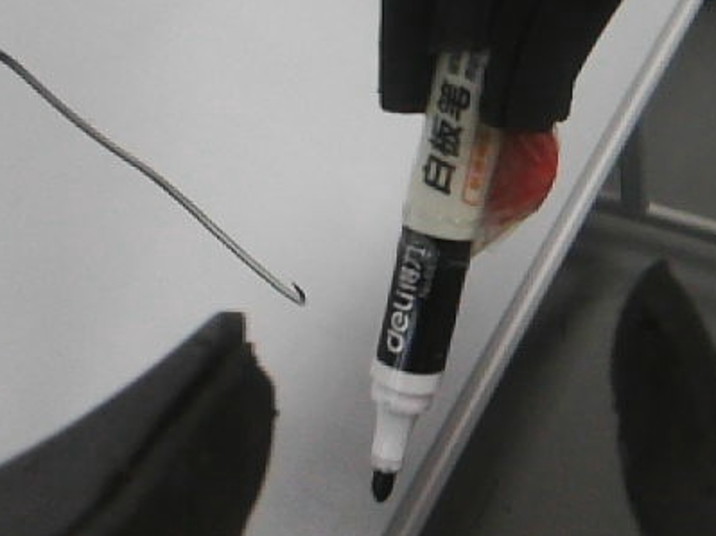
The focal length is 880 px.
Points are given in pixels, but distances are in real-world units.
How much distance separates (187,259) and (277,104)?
3.18 inches

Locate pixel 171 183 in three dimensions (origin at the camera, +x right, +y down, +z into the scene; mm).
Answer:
(-79, -36, 384)

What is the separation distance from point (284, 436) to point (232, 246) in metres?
0.091

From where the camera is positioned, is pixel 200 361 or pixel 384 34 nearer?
pixel 200 361

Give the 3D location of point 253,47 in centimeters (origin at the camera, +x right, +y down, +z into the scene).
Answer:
(-4.7, -10.0, 39.9)

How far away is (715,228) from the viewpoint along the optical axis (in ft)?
4.100

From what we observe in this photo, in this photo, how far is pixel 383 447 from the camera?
181 mm

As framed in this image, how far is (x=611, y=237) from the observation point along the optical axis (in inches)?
54.75

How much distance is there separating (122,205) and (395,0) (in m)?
0.248

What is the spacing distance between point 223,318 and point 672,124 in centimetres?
150.4

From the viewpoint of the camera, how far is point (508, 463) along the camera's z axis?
122.7cm

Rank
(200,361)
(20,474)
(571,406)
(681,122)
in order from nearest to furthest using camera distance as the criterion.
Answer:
1. (20,474)
2. (200,361)
3. (571,406)
4. (681,122)

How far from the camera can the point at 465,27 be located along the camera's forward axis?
144mm

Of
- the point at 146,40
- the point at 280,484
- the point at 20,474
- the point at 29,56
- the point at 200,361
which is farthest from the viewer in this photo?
the point at 280,484

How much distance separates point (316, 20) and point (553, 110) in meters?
0.280

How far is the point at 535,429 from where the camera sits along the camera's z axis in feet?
4.078

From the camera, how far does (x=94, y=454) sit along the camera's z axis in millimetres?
85

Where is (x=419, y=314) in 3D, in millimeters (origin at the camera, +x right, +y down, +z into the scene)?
(12, 9, 168)

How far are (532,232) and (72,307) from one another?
259 millimetres

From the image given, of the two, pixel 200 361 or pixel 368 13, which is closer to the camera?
pixel 200 361

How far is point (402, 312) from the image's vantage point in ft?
0.557

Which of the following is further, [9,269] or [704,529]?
[9,269]

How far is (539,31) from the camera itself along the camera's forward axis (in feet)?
0.468
